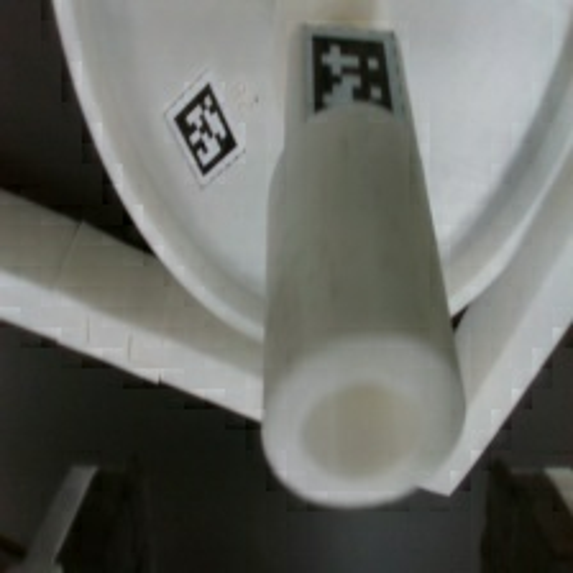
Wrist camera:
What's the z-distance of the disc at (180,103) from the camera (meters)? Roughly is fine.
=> That's 0.17 metres.
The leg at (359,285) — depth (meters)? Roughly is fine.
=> The depth is 0.08 metres.
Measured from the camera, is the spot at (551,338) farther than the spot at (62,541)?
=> yes
